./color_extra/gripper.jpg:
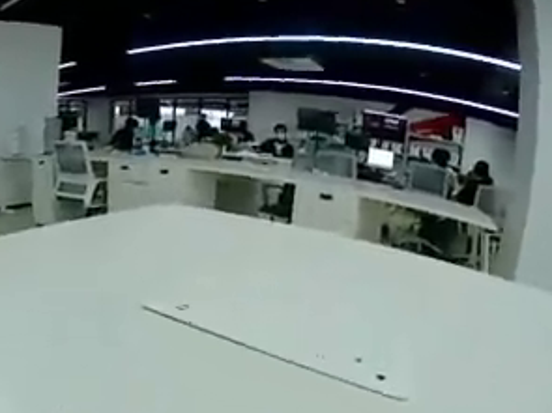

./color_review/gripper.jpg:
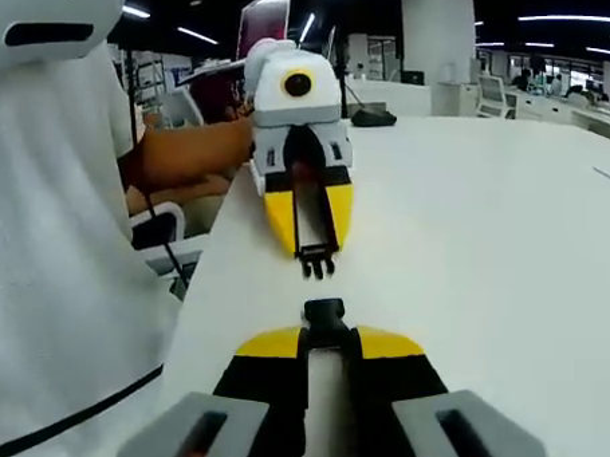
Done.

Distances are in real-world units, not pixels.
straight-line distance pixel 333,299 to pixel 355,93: 7.1ft
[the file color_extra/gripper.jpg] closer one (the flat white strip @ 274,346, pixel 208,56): the flat white strip @ 274,346
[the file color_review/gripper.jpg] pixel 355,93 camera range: 6.5ft
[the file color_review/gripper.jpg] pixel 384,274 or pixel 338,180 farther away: pixel 338,180
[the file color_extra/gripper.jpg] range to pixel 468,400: 1.0ft
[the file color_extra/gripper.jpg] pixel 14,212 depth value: 12.3ft
